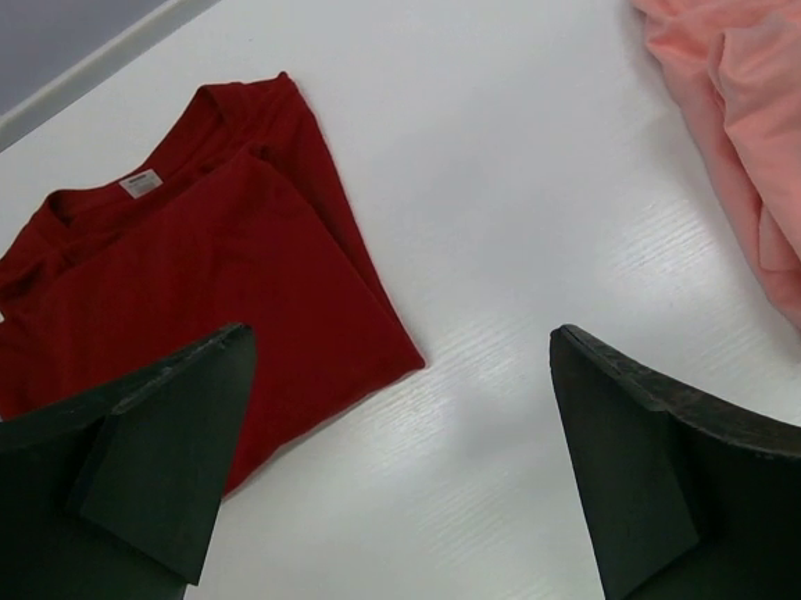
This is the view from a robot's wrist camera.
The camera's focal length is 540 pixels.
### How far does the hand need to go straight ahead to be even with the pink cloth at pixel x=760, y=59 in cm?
19.5 cm

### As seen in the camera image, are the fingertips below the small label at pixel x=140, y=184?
Yes

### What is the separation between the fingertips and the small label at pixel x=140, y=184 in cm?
33.5 cm

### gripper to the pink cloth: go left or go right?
Right

